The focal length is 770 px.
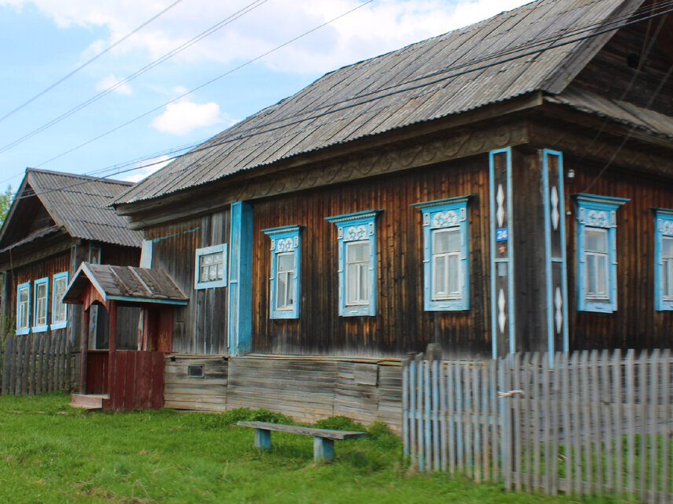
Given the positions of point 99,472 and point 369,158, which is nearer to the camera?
point 99,472

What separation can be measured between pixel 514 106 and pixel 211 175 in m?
7.16

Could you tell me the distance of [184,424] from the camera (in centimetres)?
1264

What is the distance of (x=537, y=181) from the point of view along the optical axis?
977cm

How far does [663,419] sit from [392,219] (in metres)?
6.33

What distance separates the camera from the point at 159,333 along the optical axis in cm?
1702

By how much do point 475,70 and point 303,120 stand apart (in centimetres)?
435

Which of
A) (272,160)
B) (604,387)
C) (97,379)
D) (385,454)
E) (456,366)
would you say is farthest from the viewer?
(97,379)

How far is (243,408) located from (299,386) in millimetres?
1292

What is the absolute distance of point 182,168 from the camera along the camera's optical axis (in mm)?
17223

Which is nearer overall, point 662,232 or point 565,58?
point 565,58

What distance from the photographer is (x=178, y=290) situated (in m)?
16.5

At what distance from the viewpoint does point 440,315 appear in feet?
35.5

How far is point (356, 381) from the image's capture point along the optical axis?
11459 millimetres

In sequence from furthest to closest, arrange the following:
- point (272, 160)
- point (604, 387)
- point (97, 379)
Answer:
point (97, 379) → point (272, 160) → point (604, 387)

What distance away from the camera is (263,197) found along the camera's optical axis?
46.6 ft

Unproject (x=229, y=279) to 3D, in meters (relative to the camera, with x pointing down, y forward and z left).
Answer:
(0.52, 14.69, 2.00)

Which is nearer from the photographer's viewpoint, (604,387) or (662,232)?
(604,387)

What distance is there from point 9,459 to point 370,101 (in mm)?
7924

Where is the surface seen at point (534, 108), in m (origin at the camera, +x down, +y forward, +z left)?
(-1.75, 9.33, -2.42)

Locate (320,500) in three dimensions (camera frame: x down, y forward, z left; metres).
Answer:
(2.20, 6.87, 0.14)

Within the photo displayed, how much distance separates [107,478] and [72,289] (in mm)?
8609

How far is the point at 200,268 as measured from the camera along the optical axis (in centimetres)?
1585
